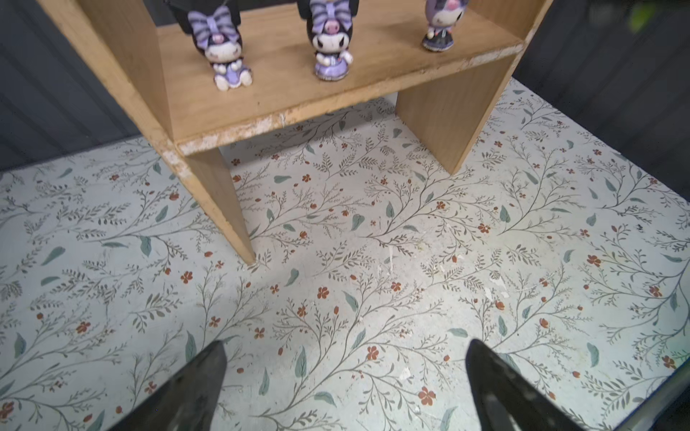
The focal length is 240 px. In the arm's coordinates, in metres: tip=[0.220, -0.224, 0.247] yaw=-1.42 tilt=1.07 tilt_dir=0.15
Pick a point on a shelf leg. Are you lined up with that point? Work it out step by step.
Shelf leg: pixel (444, 108)
Where the gripper would land if lowered vertically: (342, 381)
Offset right in the picture ≈ 0.176 m
Offset up in the picture ≈ 0.362 m
Picture right, in the arm's axes = (cos(yaw), sin(yaw)) = (cos(-1.42), sin(-1.42)) = (0.150, -0.989)
Picture up, in the arm's axes = (-sin(yaw), cos(yaw)) = (0.989, 0.150)
Move = offset right × picture right + offset up × picture up = 0.176 × (0.150, -0.989) + 0.362 × (0.989, 0.150) = (0.384, -0.120) m
Target = tip + move = (0.220, -0.224) + (0.384, -0.120) = (0.604, -0.344) m
Length of the move = √(0.384² + (-0.120)²) = 0.402 m
Lined up (within 0.02 m)? 0.402 ≥ 0.02, so no
